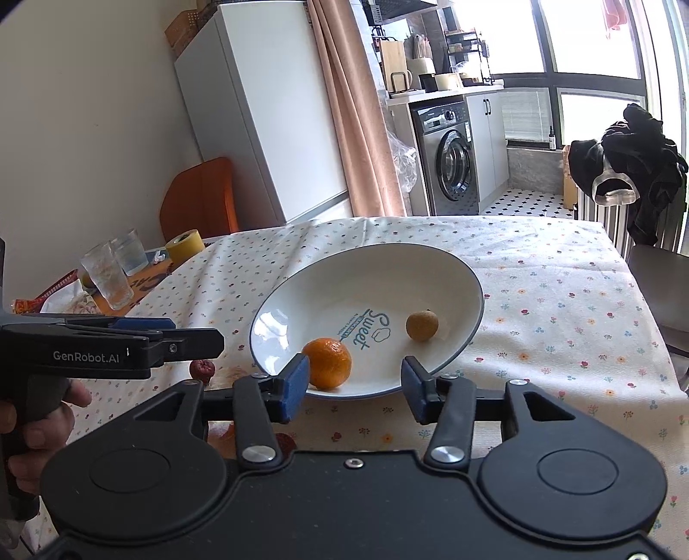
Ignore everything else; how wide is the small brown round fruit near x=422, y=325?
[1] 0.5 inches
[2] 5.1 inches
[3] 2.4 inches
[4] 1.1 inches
[4]
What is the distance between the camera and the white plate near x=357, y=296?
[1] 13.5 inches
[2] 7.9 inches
[1]
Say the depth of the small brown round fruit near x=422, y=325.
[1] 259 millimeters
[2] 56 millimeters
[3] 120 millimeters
[1]
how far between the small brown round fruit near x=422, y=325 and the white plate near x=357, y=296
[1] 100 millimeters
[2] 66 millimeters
[1]
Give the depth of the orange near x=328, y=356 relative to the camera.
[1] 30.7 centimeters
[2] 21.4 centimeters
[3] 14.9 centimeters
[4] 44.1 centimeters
[2]
